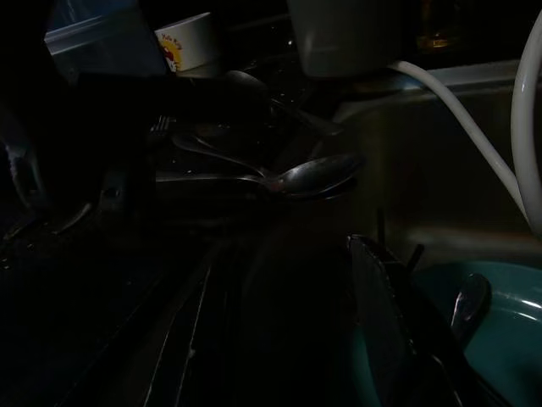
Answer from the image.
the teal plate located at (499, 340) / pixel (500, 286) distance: 4 centimetres.
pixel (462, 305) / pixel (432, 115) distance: 18 centimetres.
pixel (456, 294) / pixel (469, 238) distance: 10 centimetres.
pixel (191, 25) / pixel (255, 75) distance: 12 centimetres.
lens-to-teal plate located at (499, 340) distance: 24 centimetres.
